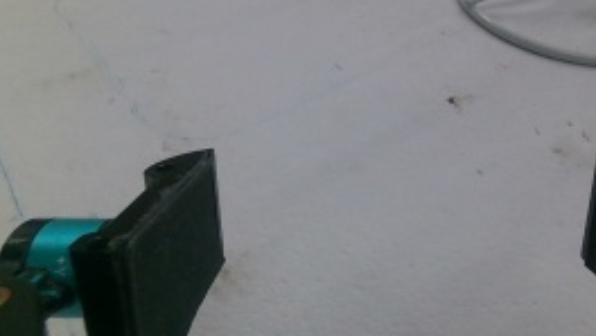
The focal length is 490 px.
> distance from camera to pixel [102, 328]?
roughly 6.9 cm
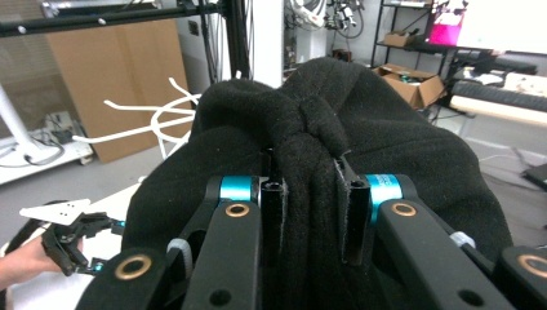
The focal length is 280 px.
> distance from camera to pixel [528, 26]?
roughly 128.8 cm
